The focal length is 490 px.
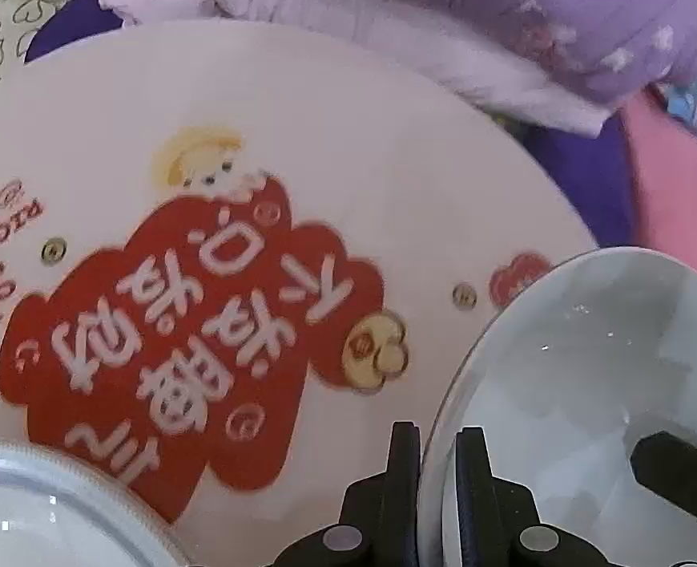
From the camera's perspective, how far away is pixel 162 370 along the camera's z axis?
28.3 cm

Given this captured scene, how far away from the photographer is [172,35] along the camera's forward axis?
418 millimetres

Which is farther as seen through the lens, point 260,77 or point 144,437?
point 260,77

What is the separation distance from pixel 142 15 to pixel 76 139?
303 mm

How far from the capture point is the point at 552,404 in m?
0.15

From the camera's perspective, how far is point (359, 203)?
0.37m

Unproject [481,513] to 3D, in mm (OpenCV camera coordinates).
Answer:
(24, 43, 86)

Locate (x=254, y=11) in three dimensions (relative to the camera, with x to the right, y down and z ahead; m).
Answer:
(-0.129, -0.340, 0.569)

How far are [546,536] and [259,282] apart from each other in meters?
0.27

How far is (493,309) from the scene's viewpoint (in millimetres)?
355

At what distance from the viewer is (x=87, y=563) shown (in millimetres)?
213

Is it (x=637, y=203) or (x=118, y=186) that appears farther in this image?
(x=637, y=203)

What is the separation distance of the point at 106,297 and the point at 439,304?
22.1cm

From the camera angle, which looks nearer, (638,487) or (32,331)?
(638,487)

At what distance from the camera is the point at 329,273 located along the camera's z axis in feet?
1.11

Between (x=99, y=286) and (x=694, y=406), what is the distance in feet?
1.06

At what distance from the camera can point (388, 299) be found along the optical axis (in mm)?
339

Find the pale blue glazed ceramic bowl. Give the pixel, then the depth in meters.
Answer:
(602, 396), 0.152 meters
